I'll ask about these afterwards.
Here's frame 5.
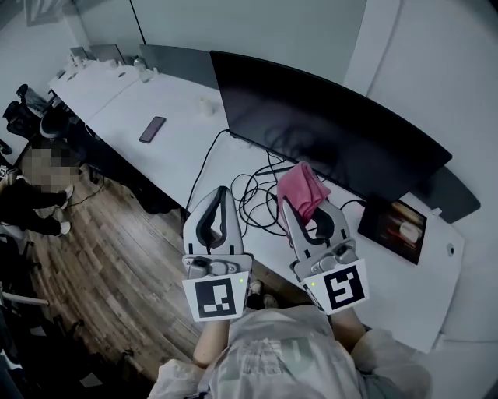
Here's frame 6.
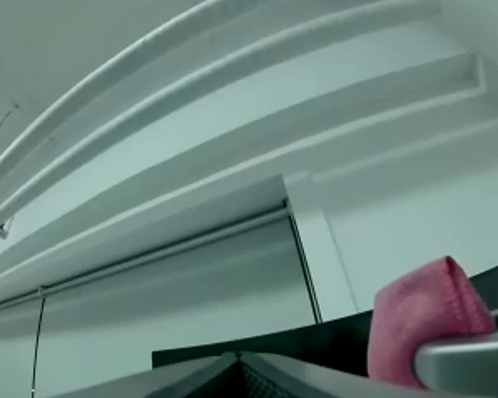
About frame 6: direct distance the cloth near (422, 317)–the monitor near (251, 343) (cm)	29.3
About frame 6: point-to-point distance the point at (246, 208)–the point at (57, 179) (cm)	90.2
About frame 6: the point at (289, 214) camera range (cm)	104.7
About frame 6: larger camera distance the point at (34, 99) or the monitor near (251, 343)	point at (34, 99)
